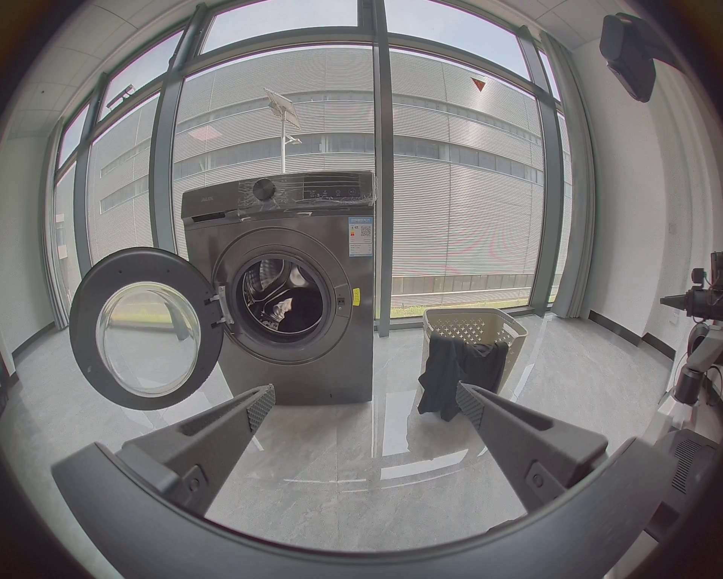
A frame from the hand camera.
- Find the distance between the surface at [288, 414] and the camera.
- 0.676 m
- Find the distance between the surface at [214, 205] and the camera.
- 0.446 m
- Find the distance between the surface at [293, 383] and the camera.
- 0.667 m
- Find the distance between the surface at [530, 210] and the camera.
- 1.210 m
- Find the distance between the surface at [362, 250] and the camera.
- 0.540 m
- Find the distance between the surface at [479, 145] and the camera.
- 1.025 m
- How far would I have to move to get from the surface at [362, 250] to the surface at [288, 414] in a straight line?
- 0.690 m
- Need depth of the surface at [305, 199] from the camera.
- 0.471 m
